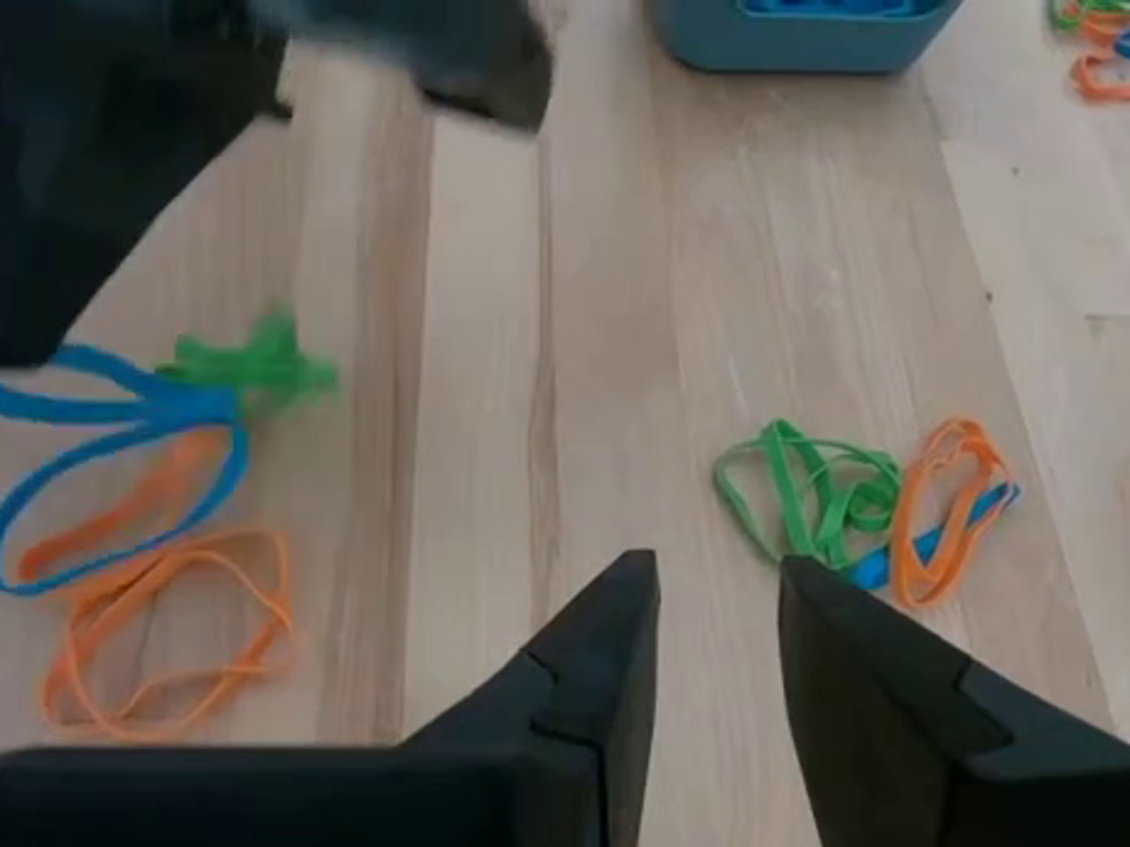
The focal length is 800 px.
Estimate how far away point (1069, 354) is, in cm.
33.7
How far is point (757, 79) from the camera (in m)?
0.374
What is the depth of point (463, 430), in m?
0.271
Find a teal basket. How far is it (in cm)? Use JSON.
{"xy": [775, 47], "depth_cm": 35.7}
